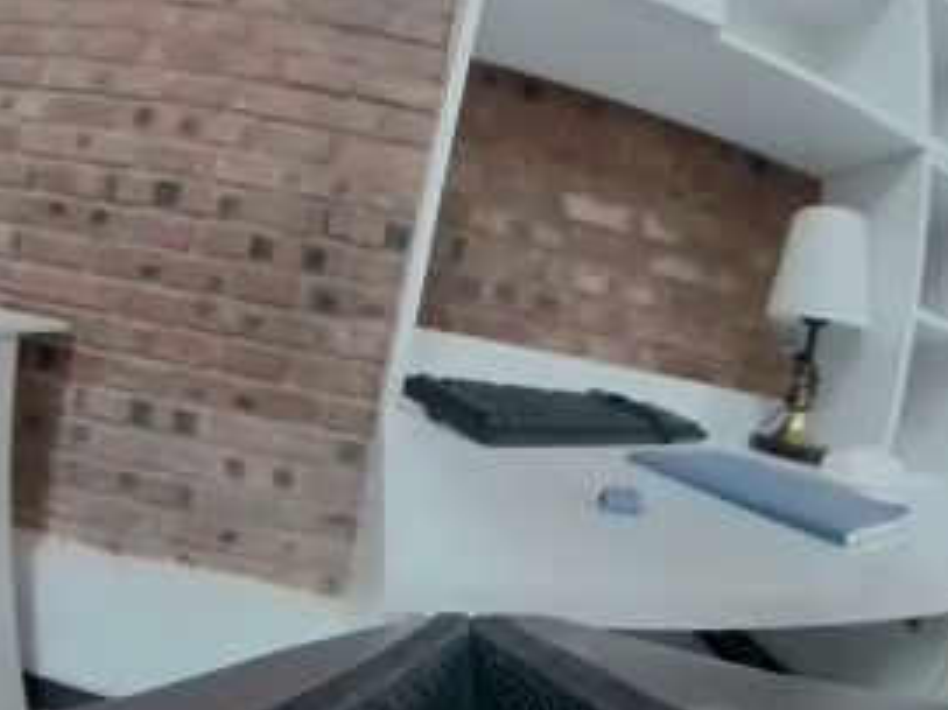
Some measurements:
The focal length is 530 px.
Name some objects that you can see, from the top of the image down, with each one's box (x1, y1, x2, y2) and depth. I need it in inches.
white table lamp: [752, 206, 871, 465]; 26.2 in
black keyboard: [402, 374, 707, 448]; 17.7 in
blue folder: [630, 448, 906, 546]; 14.0 in

